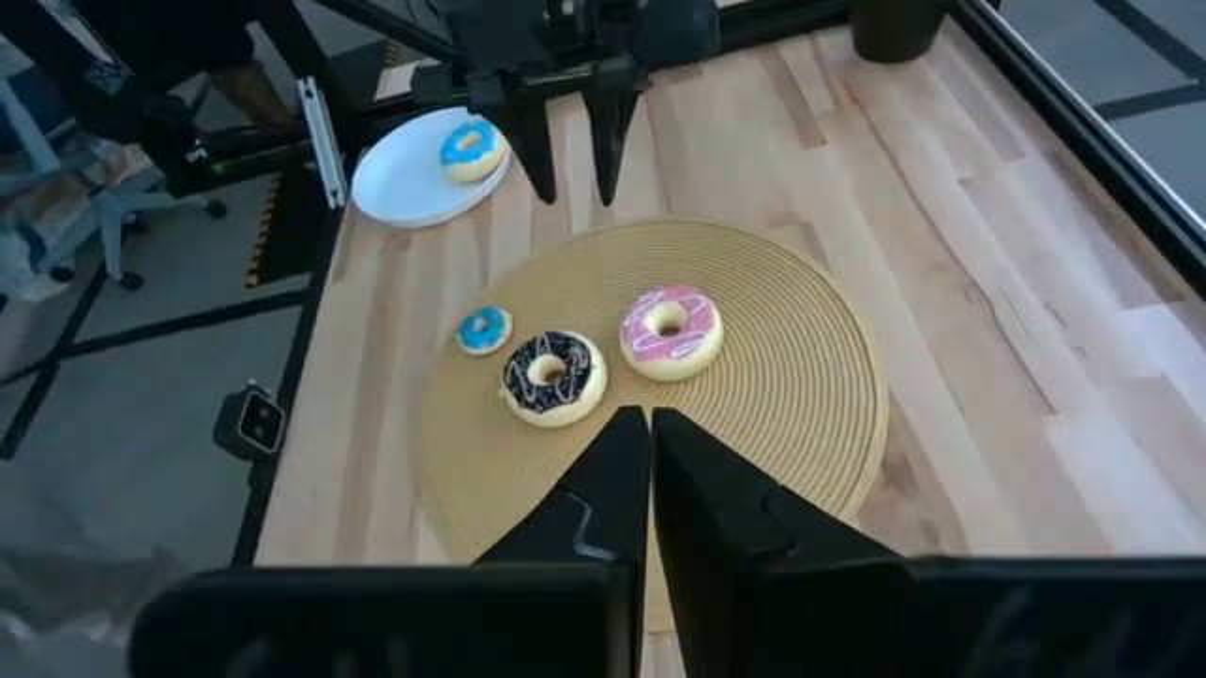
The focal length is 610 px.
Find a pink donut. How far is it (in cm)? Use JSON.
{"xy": [654, 345], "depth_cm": 47.2}
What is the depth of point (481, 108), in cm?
37.1
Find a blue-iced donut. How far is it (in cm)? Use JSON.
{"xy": [483, 332], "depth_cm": 54.0}
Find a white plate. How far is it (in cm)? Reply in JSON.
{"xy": [404, 191], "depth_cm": 70.1}
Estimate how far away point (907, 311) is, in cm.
47.2
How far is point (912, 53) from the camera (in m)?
0.641
